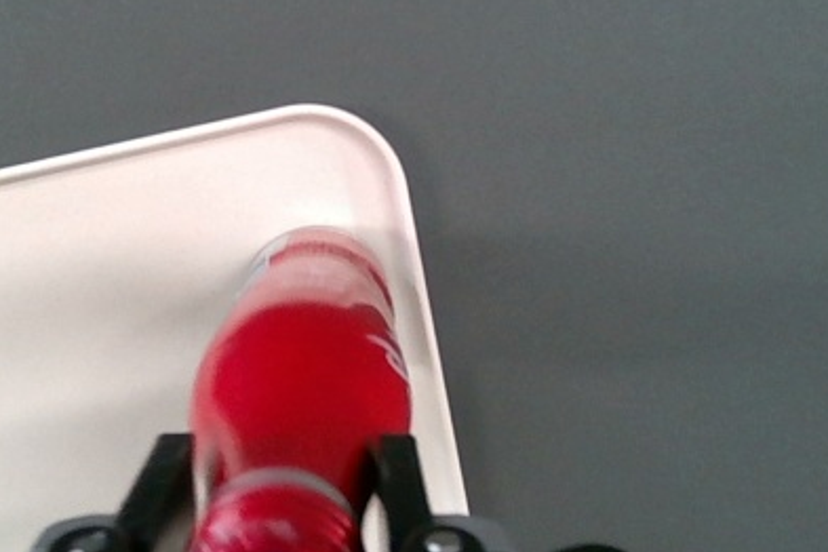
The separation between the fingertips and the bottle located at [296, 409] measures 0.8 in.
